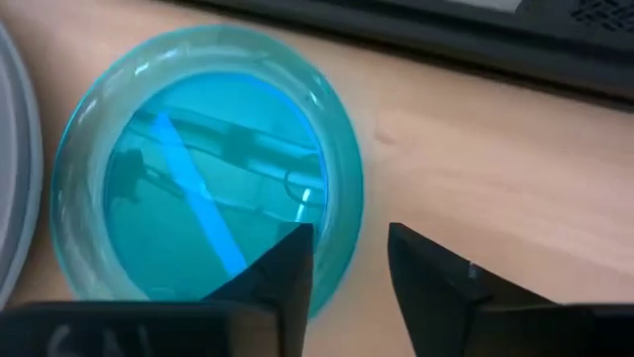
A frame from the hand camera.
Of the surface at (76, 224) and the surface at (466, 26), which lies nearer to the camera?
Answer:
surface at (466, 26)
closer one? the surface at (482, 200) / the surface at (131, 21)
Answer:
surface at (482, 200)
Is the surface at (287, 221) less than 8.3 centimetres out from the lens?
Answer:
Nope.
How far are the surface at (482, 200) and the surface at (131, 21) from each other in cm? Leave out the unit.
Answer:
20.5
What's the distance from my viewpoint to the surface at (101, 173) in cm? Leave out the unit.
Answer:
17.5
